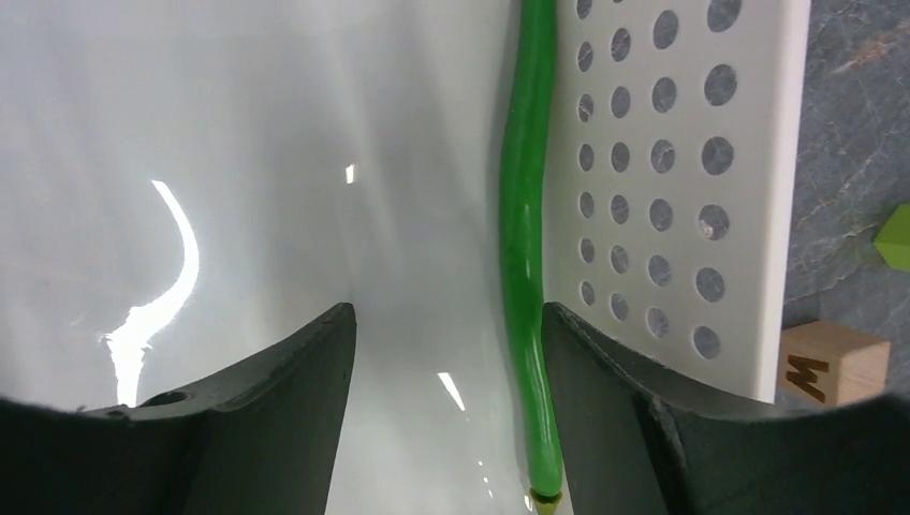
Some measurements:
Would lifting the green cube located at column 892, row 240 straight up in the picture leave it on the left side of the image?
no
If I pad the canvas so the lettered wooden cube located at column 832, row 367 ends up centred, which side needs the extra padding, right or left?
right
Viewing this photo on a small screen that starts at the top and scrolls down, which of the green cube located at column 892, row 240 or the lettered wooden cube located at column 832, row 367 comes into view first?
the green cube
